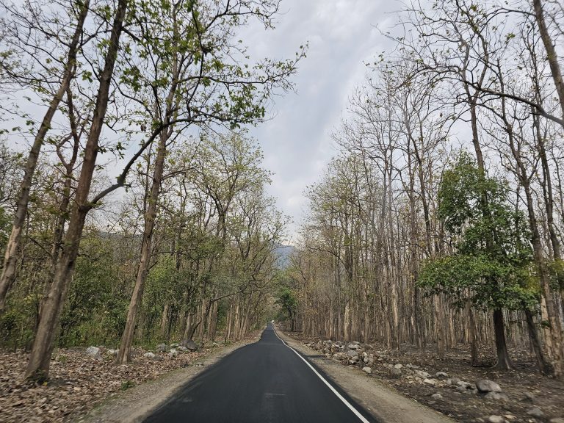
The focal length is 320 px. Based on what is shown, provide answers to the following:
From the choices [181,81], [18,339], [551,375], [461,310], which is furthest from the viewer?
[461,310]

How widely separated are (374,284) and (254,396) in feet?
76.3

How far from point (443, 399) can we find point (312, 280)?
39179 mm

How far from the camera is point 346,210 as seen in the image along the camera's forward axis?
30.6 metres

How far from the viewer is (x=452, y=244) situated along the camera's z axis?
15273mm

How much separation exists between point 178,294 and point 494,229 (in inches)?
802

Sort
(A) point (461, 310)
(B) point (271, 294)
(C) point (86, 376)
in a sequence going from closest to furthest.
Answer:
1. (C) point (86, 376)
2. (A) point (461, 310)
3. (B) point (271, 294)

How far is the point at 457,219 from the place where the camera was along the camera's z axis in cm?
1573

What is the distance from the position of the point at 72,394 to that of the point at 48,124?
685 centimetres

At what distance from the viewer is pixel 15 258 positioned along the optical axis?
8109 mm

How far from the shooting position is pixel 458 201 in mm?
15359

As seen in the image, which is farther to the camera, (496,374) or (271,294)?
(271,294)

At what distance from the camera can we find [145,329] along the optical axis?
96.2 feet

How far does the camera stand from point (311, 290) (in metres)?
46.3

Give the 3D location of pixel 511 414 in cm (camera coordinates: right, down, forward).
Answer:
(561, 497, 788)

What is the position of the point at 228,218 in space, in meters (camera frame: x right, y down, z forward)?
(-4.45, 0.58, 26.58)

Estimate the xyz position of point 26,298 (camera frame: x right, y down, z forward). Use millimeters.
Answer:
(-9695, 3296, 12211)

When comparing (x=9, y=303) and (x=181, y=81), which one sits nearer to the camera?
(x=181, y=81)

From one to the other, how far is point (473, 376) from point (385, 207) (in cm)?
1218

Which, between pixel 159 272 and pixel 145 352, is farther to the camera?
pixel 159 272

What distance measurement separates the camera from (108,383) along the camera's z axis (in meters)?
9.09

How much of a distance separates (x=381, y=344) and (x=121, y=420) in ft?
90.3

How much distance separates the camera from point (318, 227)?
3388 centimetres
